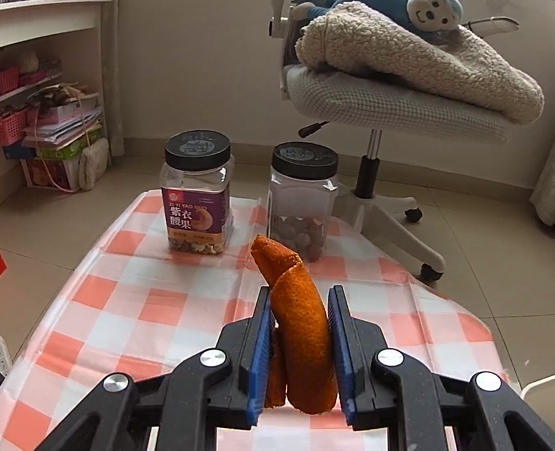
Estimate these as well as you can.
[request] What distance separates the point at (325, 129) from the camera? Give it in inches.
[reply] 50.6 in
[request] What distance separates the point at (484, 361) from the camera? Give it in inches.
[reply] 13.3 in
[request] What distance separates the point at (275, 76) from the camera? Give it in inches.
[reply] 45.8 in
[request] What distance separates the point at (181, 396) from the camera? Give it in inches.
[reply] 2.5 in
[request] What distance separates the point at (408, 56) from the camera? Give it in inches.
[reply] 17.6 in
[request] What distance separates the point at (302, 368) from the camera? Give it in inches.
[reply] 3.8 in
